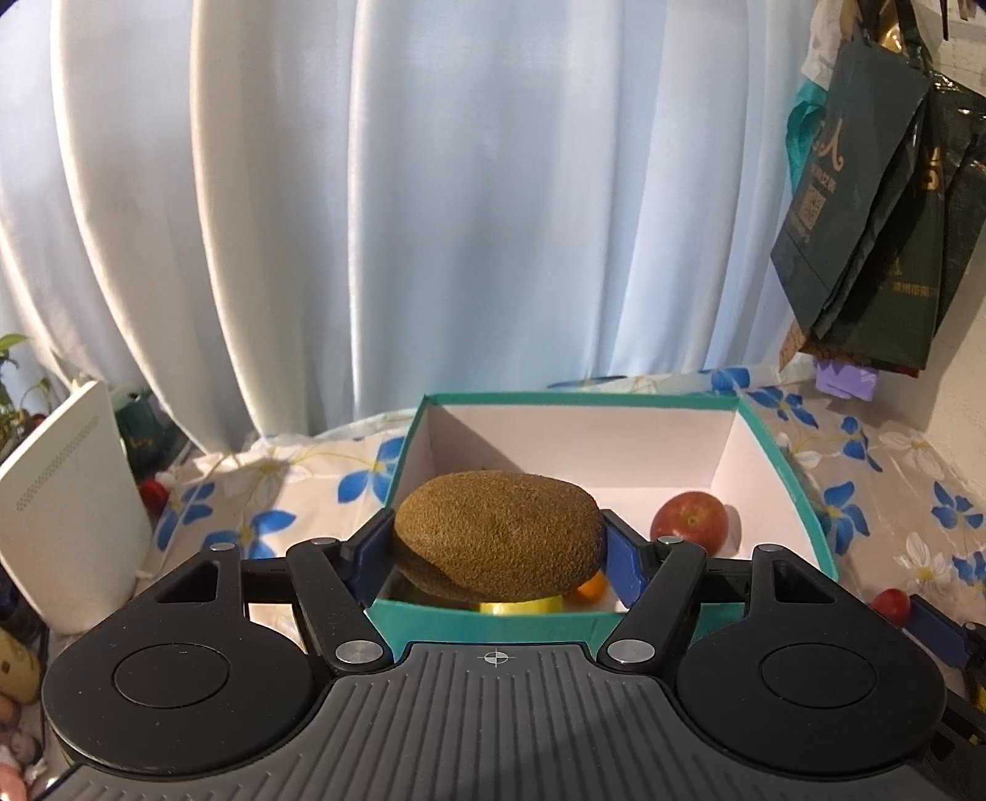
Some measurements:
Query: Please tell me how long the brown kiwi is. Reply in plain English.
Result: From one end to the other, the brown kiwi is roughly 5.8cm.
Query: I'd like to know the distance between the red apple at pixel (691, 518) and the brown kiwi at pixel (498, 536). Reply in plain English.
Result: Measured point to point, the red apple and the brown kiwi are 26.9cm apart.
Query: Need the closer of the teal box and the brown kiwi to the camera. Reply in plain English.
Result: In this photo, of the teal box and the brown kiwi, the one closer to the camera is the brown kiwi.
